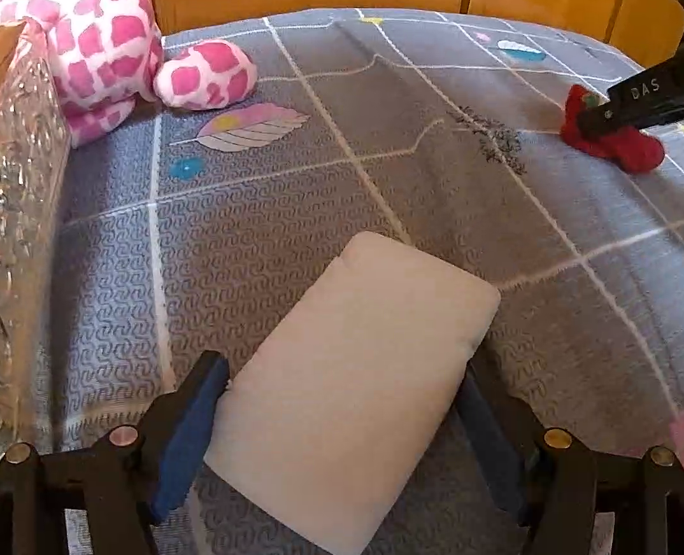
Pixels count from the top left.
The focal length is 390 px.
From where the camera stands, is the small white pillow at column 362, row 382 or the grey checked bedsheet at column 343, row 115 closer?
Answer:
It's the small white pillow.
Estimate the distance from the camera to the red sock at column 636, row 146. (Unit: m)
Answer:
Maybe 0.211 metres.
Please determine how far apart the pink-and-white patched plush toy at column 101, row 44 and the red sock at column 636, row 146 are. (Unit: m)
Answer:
The distance is about 0.338 metres.
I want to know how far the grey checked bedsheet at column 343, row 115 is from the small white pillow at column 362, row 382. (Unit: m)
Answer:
My estimate is 0.178 metres.
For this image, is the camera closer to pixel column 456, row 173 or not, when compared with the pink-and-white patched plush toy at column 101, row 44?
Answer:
Nope.
